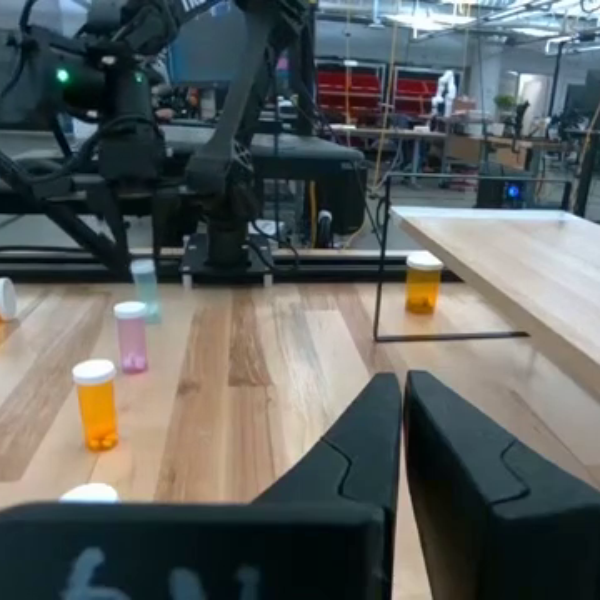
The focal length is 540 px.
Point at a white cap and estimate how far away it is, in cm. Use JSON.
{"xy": [95, 372], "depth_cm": 36.6}
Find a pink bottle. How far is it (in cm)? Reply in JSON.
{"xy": [132, 310], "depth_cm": 47.1}
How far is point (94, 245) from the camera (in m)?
0.69
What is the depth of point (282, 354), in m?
0.55
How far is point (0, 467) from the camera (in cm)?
36.0
